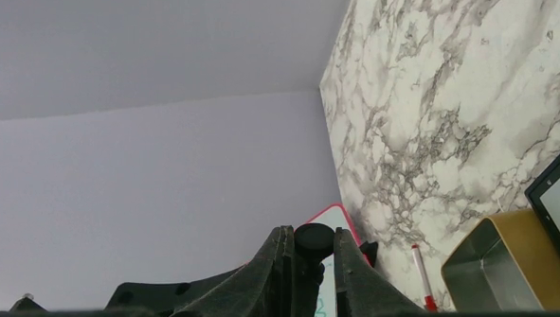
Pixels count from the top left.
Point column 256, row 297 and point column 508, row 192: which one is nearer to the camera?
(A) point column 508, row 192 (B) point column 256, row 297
B
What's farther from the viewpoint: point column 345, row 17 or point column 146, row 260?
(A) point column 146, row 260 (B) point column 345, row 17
A
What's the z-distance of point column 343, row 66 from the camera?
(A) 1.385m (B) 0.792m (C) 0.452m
B
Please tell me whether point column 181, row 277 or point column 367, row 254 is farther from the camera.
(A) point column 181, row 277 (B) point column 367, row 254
A
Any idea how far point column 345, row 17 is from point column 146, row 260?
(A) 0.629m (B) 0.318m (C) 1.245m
A
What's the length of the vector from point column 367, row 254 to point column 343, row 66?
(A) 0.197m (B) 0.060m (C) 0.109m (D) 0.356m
D
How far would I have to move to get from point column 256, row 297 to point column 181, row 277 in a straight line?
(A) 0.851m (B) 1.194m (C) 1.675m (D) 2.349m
A
